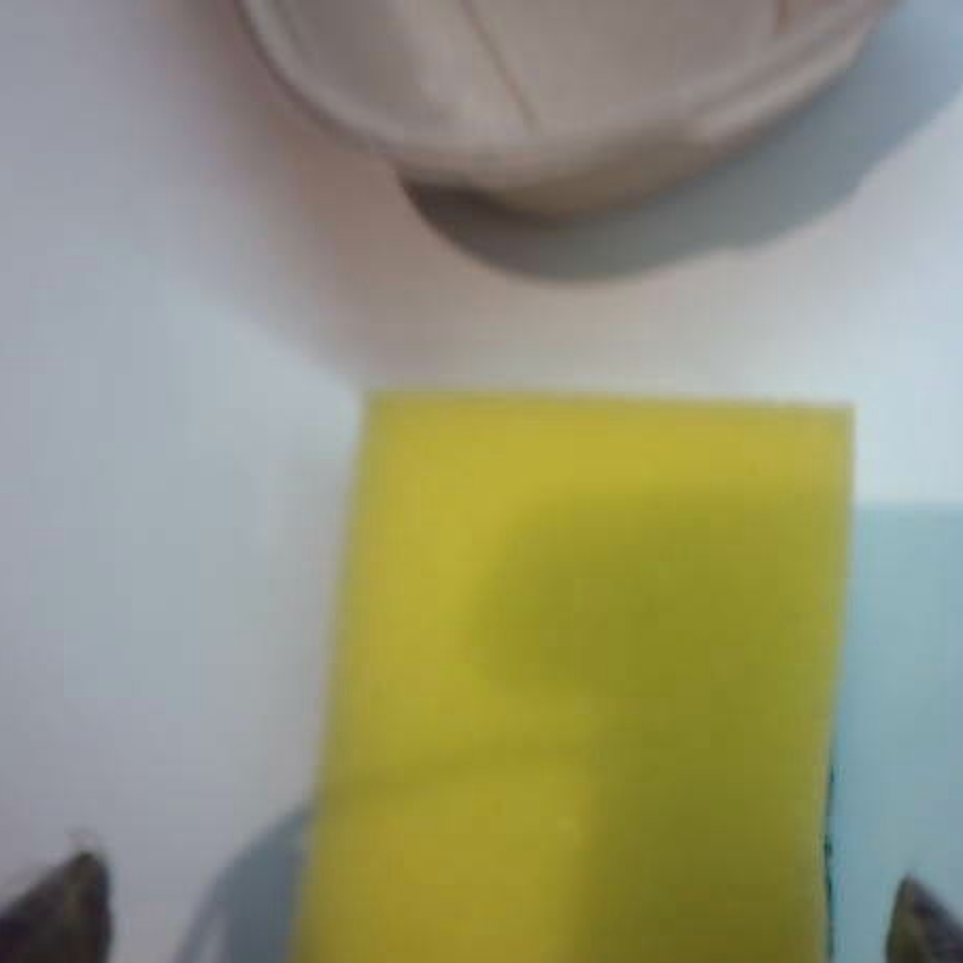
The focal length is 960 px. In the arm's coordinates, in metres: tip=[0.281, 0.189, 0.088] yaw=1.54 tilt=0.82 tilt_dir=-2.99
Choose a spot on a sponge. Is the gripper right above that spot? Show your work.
Sponge: pixel (570, 819)
Where the gripper would land: (551, 861)
Offset right in the image: about 0.002 m
Offset up in the image: about 0.005 m
Image right, in the arm's axes = (cos(yaw), sin(yaw)) = (cos(1.54), sin(1.54)) = (0.031, 1.000)
Image up, in the arm's axes = (-sin(yaw), cos(yaw)) = (-1.000, 0.031)
Move = offset right * image right + offset up * image up = 0.002 * (0.031, 1.000) + 0.005 * (-1.000, 0.031) = (-0.005, 0.002) m
Goal = tip + move = (0.281, 0.189) + (-0.005, 0.002) = (0.276, 0.191) m
Length of the move = sqrt((-0.005)^2 + 0.002^2) = 0.005 m
Lined up (within 0.02 m)? 0.005 < 0.02, so yes
